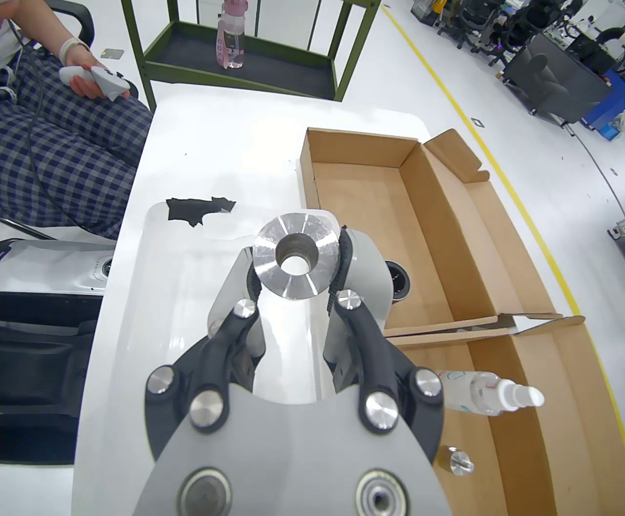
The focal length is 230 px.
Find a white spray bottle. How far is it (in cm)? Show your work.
Position in the image: (483, 391)
Opposite edges: (490, 416), (491, 372)
Size in the image = √((491 − 490)² + (416 − 372)²) = 44 px
Actual size ≈ 4.0 cm
Distance from the camera = focal length × actual size ÷ size in the image = 230 × 4.0 ÷ 44 = 20.9 cm
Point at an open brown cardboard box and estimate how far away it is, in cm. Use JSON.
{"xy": [371, 205], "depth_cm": 40.5}
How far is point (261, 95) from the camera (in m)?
0.49
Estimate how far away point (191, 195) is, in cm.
35.7
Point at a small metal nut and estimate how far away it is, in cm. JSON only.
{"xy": [454, 462], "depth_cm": 21.7}
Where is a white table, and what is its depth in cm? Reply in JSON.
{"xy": [234, 127], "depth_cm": 43.7}
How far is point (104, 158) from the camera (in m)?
0.43
